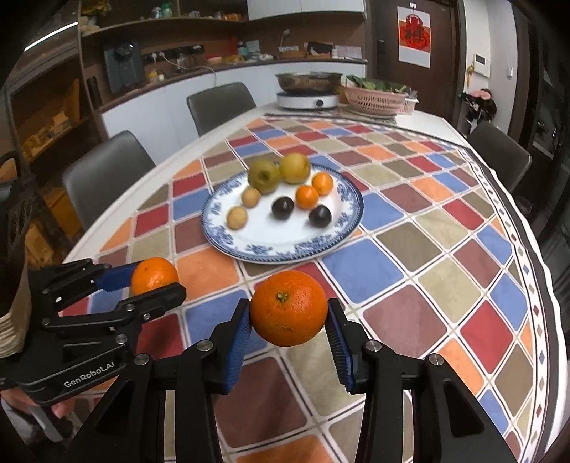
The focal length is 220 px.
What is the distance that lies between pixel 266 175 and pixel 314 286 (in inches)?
8.86

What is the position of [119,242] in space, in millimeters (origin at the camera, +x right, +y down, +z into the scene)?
(-277, -5, 283)

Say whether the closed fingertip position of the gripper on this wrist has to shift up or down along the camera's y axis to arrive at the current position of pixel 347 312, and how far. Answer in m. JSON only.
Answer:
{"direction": "down", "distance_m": 0.024}

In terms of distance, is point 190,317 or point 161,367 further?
point 190,317

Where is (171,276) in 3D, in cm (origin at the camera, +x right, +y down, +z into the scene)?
(-8.4, 2.2, 14.1)

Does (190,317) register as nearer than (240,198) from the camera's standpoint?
Yes

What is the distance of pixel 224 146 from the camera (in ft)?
1.613

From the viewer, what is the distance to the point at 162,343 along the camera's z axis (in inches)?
6.86

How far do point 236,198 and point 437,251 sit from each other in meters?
0.286

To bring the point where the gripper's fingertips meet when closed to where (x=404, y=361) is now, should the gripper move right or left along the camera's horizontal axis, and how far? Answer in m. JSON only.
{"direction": "right", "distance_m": 0.045}

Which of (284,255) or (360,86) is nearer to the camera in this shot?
(284,255)

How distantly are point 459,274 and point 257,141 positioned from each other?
19.62 inches

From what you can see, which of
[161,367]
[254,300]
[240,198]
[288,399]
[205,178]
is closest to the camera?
[161,367]

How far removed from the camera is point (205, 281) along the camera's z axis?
0.735ft

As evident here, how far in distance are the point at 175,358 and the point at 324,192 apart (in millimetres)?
271

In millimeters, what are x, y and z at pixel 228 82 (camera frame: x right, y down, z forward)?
(-421, -1138, 1186)

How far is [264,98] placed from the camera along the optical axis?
1640 millimetres

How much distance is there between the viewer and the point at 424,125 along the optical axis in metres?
0.614

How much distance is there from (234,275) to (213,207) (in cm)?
11.9

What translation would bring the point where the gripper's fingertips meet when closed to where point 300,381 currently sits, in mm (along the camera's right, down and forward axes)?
(8, 71, 21)

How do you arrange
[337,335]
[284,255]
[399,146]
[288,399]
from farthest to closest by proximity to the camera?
[399,146] > [284,255] > [288,399] > [337,335]

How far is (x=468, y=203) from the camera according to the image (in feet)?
0.952

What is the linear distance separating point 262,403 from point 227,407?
0.095 ft

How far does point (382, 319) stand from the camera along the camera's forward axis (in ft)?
0.589

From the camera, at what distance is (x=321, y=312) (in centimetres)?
10.3

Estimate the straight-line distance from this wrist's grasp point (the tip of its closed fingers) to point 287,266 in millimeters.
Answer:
101

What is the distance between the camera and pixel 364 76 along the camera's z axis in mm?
1337
